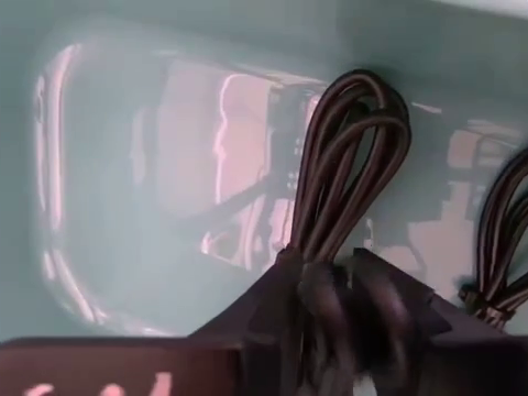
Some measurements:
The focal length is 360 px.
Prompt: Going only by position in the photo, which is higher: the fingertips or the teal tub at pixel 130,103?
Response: In the photo, the teal tub at pixel 130,103 appears higher than the fingertips.

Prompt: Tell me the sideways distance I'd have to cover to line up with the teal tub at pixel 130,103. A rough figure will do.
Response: 3 inches left, roughly.

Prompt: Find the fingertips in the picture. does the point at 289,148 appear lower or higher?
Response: In the picture, the point at 289,148 appears higher than the fingertips.

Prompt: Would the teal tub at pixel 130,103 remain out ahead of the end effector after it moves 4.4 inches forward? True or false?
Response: false

